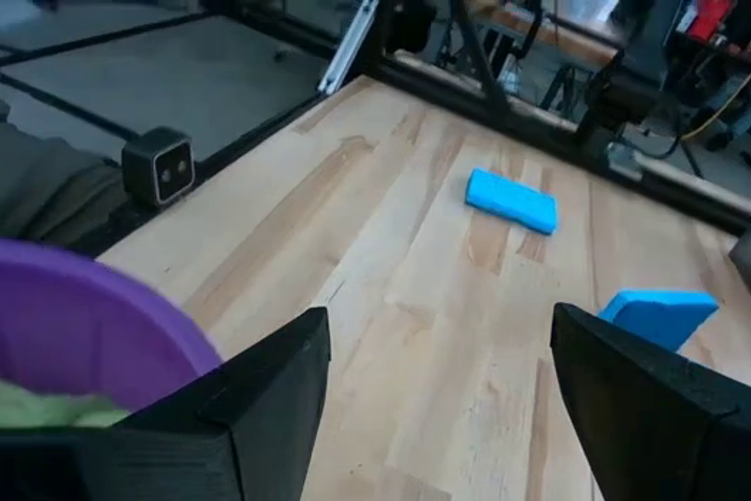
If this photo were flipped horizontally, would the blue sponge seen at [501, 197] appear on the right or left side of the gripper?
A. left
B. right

A.

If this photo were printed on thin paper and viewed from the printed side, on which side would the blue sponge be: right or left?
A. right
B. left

A.

